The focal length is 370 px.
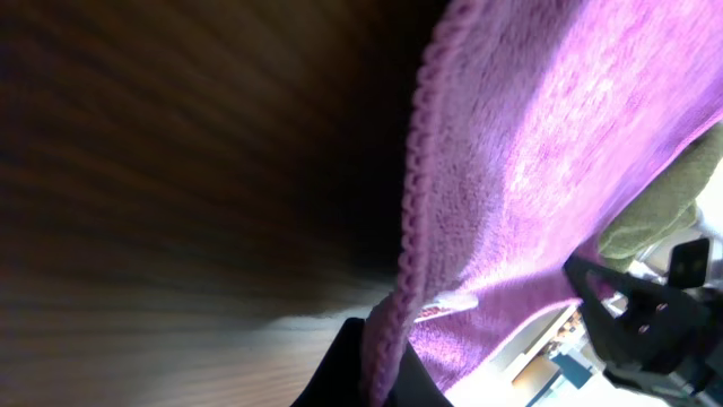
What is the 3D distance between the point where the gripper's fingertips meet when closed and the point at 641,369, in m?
0.24

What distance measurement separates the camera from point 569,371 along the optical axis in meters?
1.38

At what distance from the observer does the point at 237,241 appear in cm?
6.2

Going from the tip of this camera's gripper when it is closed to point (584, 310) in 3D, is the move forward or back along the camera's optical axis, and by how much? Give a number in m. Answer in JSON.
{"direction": "forward", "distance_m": 0.169}

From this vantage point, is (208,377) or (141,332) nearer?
(141,332)

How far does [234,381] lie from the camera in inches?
3.49

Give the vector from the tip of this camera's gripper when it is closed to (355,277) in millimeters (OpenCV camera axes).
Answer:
(-1, -14, 2)

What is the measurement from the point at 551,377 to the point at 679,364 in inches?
39.53

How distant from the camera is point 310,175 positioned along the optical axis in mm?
64

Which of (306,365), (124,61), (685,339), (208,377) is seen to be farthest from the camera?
(685,339)

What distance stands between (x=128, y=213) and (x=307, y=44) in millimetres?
32

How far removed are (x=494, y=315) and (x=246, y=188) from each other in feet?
0.50

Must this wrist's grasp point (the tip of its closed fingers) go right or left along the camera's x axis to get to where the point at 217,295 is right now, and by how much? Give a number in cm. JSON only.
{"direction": "left", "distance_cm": 2.6}

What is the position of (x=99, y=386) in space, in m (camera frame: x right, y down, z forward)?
(-0.044, 0.030, 0.061)

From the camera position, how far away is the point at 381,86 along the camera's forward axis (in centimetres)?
6.3

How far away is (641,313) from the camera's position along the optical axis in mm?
253

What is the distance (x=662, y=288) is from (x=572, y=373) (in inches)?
54.76

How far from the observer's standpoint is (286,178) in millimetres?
61

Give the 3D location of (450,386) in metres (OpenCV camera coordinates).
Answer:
(0.036, 0.076, 0.152)

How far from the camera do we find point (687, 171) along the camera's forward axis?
0.33 meters

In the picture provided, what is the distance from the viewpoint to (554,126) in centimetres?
12.4

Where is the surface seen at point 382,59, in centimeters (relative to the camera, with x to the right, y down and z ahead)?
(0.3, -2.3, 5.9)

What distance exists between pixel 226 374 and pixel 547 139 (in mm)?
122

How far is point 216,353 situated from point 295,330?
22mm

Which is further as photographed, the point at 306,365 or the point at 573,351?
the point at 573,351

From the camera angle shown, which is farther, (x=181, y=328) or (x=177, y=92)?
(x=181, y=328)

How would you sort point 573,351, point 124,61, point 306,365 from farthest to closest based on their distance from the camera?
point 573,351, point 306,365, point 124,61
